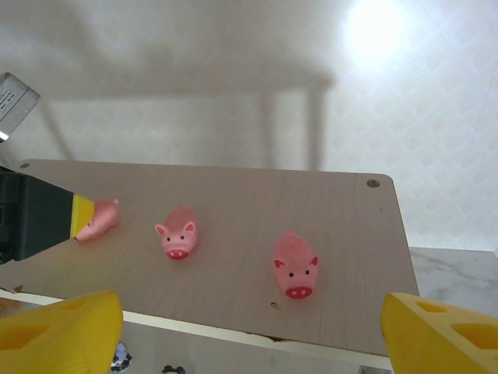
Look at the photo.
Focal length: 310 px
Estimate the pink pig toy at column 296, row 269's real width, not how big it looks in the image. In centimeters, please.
Just about 2.9 cm.
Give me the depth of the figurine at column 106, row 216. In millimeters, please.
Approximately 293 mm.
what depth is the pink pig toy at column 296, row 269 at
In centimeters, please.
Close to 20.8 cm.
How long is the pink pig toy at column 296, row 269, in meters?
I make the pink pig toy at column 296, row 269 about 0.045 m.
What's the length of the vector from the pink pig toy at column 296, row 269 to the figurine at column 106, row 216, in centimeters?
Best guess: 19.2 cm.
